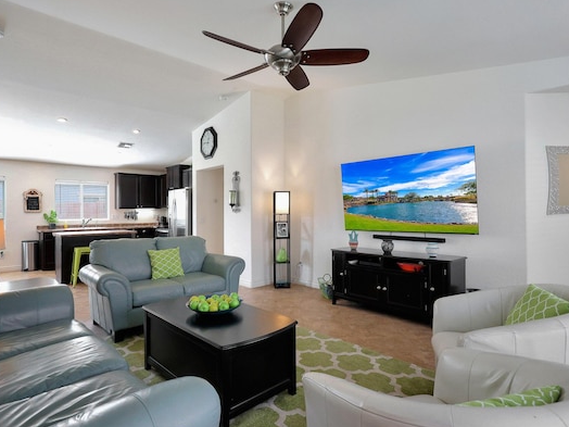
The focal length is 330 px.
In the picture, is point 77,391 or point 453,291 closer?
point 77,391

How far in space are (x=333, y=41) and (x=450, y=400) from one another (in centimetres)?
303

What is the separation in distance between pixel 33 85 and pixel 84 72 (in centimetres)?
84

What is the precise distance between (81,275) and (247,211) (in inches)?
98.6

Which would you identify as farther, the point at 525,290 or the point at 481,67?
the point at 481,67

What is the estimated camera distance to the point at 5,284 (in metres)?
2.69

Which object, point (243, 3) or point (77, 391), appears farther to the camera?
point (243, 3)

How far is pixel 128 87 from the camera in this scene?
175 inches

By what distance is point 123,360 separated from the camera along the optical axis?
1.70 metres

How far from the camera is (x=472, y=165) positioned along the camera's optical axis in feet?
12.2

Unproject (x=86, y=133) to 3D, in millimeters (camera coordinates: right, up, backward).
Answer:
(-3605, 1459, -5843)

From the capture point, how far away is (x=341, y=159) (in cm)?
488

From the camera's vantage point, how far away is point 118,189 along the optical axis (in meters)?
8.35

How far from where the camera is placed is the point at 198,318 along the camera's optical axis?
2.24m

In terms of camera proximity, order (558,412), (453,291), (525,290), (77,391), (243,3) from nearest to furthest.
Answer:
(558,412), (77,391), (525,290), (243,3), (453,291)

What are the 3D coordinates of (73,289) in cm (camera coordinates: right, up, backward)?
(-320, -115, -486)

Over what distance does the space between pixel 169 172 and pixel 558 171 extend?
7.36 m

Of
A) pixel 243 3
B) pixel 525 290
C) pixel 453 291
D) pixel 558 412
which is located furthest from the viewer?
pixel 453 291

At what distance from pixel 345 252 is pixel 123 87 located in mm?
3701

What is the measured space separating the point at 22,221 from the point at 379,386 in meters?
8.07

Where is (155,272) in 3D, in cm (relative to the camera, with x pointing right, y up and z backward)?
(-142, -65, -360)

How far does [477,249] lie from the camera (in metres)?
3.80

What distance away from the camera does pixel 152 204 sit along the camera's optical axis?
28.8 ft
